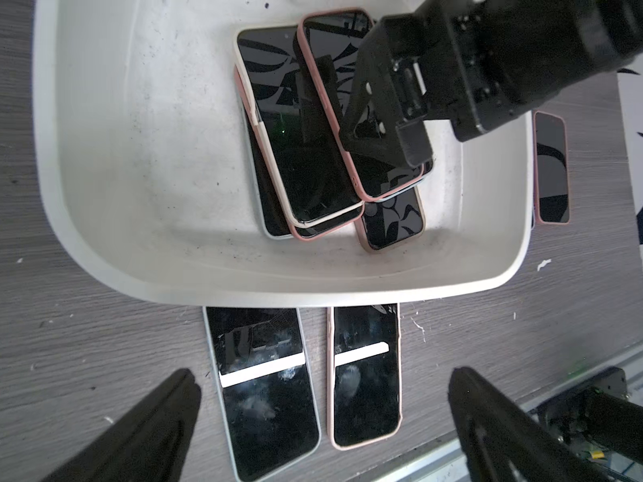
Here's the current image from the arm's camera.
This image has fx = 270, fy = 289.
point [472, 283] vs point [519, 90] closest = point [519, 90]
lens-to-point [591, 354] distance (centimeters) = 41.0
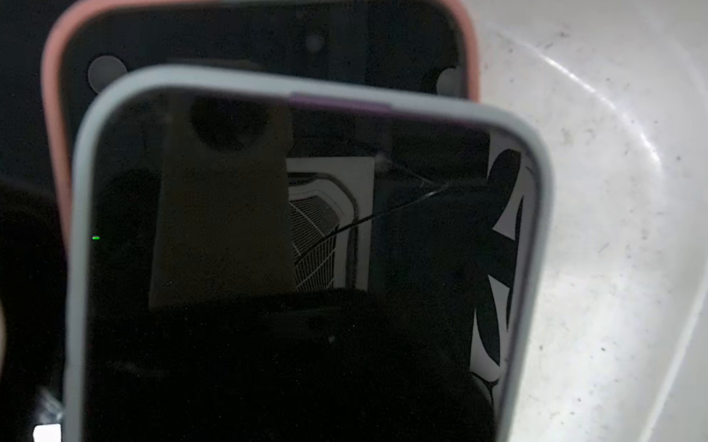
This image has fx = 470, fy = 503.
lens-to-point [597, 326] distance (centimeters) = 15.7
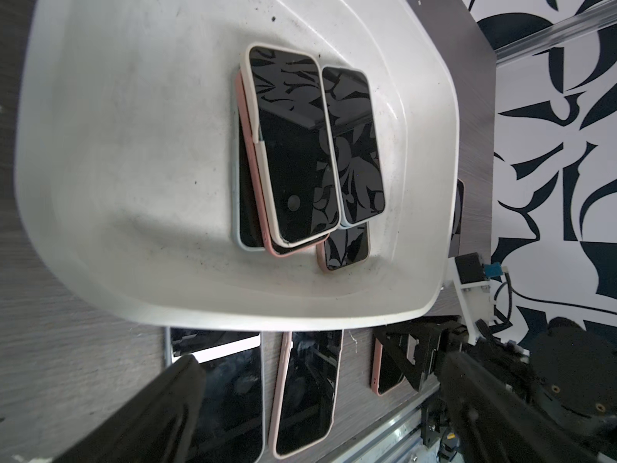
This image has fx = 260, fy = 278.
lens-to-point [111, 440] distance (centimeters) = 6.4
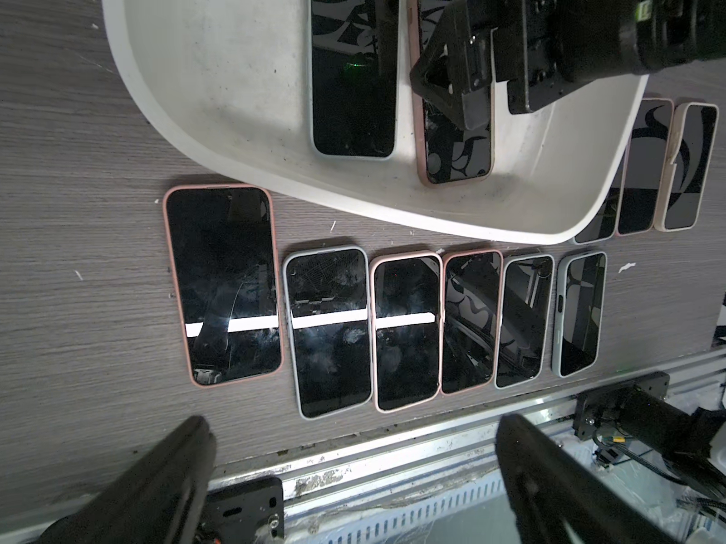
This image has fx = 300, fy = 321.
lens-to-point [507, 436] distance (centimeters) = 9.0
